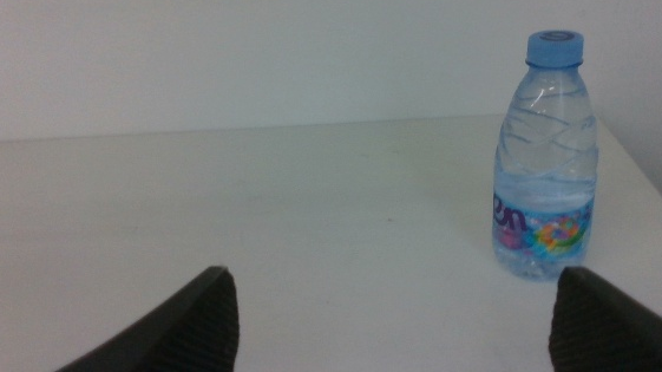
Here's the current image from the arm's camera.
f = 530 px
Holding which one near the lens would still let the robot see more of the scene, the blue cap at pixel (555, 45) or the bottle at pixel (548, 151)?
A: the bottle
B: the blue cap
B
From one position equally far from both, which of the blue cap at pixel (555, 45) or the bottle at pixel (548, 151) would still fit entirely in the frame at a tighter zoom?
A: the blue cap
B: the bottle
A
